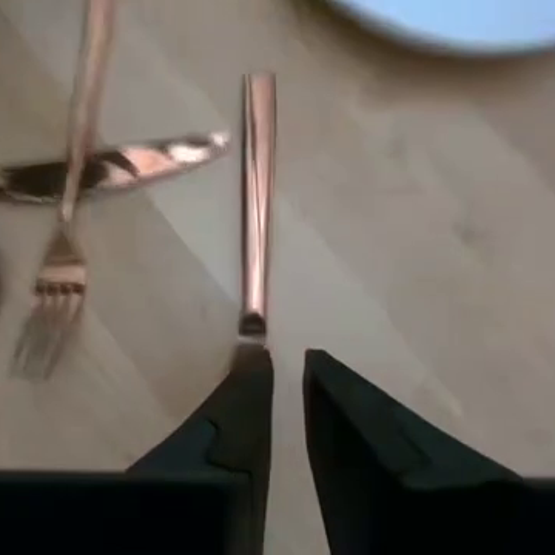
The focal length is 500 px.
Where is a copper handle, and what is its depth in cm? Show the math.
Position in the image: (255, 191)
Opposite edges: (256, 337), (260, 73)
Apparent size = √((260 - 256)² + (337 - 73)²) = 264 px
True size ≈ 11.8 cm
Distance = focal length × true size / apparent size = 500 × 11.8 / 264 = 22.3 cm
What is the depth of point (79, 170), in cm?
21.6
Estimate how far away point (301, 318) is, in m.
0.207
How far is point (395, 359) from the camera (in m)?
0.205
